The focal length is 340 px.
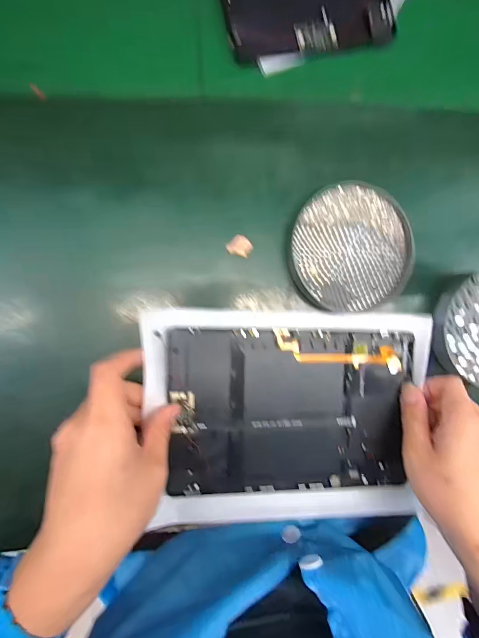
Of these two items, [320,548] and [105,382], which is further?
[320,548]

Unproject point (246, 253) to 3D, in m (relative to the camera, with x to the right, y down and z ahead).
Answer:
(0.006, -0.060, 0.325)

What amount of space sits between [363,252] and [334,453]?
0.197m

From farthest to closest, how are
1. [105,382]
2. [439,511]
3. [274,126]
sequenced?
[274,126], [439,511], [105,382]

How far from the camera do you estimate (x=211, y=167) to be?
31.4cm

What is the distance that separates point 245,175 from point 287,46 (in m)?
0.126

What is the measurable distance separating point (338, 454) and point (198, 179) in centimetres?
29.2

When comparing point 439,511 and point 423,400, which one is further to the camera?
point 423,400

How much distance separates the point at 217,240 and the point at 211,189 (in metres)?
0.045

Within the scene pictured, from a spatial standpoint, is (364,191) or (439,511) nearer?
(439,511)

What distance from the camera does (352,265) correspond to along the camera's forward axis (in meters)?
0.332

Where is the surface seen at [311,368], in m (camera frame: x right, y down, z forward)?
(0.069, 0.049, 0.332)

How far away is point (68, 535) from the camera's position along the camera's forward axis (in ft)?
0.691

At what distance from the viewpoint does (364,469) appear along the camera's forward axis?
338 millimetres

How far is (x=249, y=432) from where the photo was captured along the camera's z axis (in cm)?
32.3

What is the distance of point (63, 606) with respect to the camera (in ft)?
0.660

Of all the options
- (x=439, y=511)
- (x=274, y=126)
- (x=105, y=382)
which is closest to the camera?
(x=105, y=382)

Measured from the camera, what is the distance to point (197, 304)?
1.031ft

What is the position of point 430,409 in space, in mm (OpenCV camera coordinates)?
(183, 87, 329)

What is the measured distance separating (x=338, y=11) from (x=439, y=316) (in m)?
0.299

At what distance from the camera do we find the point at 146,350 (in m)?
0.289

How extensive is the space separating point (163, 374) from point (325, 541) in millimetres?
258

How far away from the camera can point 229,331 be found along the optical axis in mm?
319
